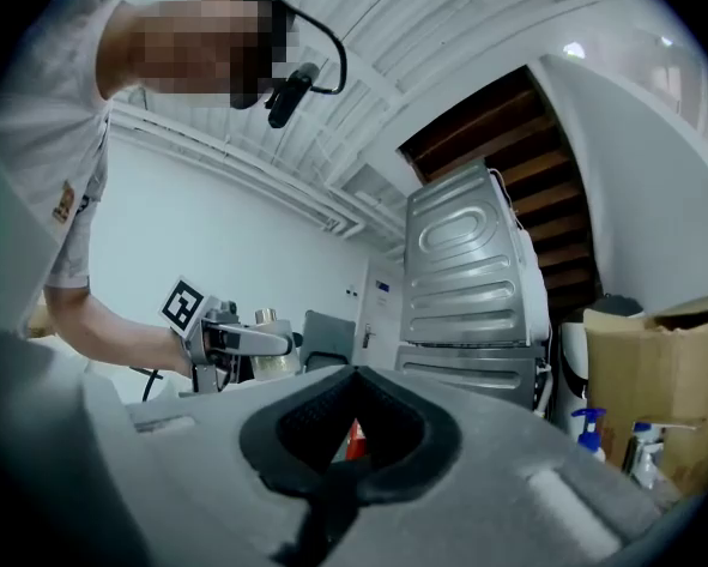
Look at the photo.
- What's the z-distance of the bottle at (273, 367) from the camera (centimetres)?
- 20.5 cm
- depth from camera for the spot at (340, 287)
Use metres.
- 2.347 m
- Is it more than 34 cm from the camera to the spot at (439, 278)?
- yes
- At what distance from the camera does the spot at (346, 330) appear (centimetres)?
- 207.7 cm
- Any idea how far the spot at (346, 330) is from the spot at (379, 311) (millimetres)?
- 745 mm
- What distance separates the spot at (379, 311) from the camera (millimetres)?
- 2651 mm
